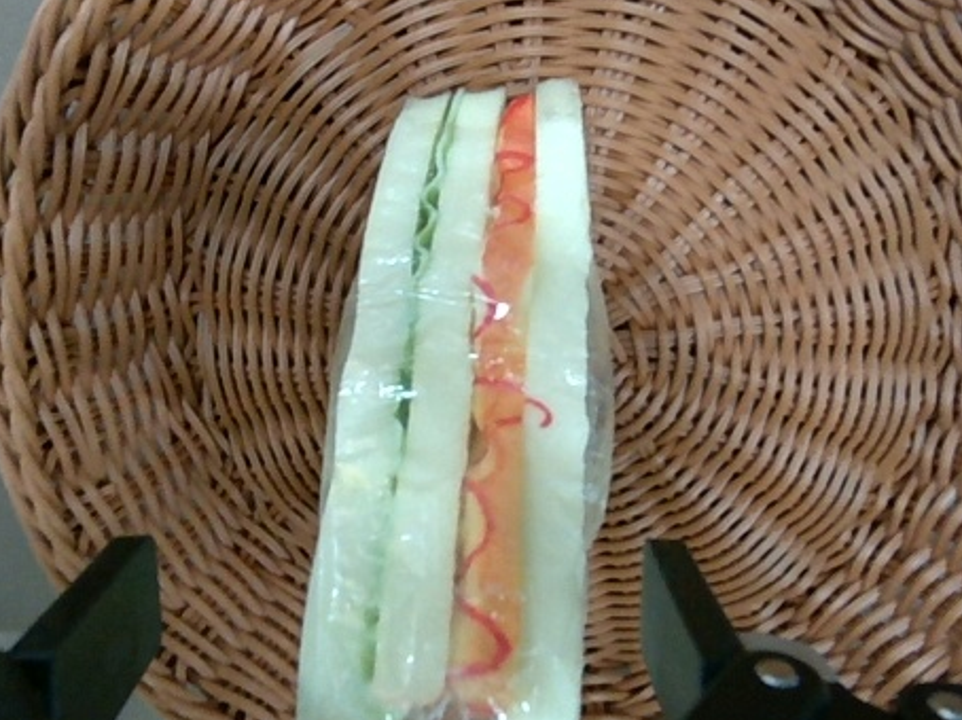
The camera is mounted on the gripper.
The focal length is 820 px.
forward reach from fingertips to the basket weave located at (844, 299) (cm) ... 6.4
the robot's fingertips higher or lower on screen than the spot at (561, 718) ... higher
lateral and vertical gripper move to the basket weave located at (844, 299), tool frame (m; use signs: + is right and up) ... +0.114, +0.039
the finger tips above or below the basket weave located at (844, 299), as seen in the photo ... below
